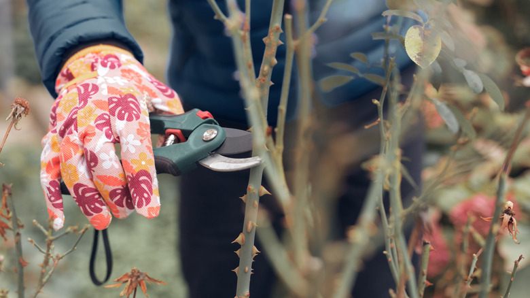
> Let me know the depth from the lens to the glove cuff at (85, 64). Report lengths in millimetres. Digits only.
727
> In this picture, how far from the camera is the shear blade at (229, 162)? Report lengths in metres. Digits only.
0.615
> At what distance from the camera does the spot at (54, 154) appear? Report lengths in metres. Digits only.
0.655
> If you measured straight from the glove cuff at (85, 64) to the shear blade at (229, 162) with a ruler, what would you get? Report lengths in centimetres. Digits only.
21.5
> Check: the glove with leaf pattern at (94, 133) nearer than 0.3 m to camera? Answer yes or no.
No.
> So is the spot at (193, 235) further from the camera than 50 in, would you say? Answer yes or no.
No.
